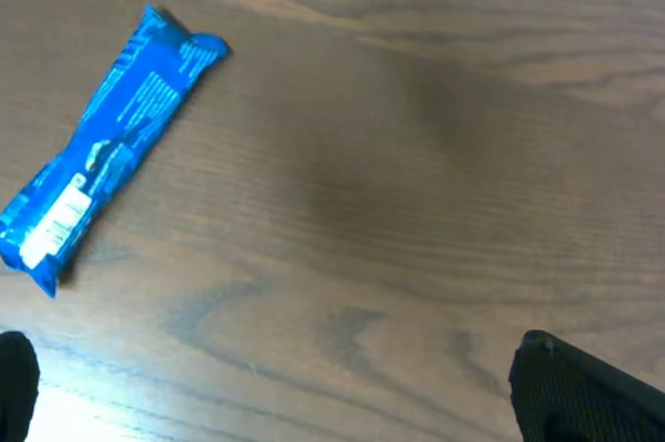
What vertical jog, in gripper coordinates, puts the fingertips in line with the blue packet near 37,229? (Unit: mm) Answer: down: 59 millimetres
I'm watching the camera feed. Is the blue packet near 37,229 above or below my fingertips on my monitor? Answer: above
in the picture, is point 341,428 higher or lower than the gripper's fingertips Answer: lower
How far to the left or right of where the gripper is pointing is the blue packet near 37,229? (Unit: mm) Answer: left: 125 millimetres
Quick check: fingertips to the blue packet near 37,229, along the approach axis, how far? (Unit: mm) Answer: about 162 millimetres
